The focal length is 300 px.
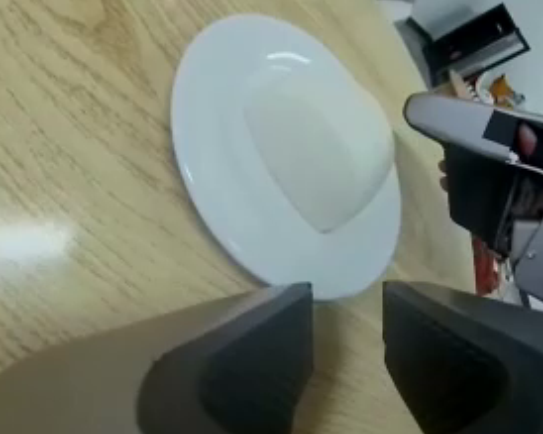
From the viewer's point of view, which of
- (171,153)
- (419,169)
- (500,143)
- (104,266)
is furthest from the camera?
(419,169)

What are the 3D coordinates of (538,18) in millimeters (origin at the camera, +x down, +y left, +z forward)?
(-1913, -2658, 1791)

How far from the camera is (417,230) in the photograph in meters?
0.205

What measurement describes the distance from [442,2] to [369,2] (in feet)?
10.204

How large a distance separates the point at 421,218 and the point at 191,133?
181 mm

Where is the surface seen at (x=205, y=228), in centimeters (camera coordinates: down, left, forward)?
(0.4, 2.3, 11.1)

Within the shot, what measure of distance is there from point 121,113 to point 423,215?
0.700 feet

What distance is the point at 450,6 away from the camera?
2.231 metres

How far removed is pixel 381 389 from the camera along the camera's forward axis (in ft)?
0.458

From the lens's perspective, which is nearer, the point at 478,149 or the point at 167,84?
the point at 167,84

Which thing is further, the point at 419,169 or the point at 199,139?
the point at 419,169

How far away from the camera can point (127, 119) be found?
99 millimetres

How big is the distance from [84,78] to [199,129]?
0.045 meters

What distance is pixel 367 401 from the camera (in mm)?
132

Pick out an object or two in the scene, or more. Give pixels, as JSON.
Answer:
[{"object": "plate", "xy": [217, 145]}]

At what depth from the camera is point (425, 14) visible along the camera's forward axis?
2377mm

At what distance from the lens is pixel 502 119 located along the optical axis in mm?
145

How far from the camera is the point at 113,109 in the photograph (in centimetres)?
9.6
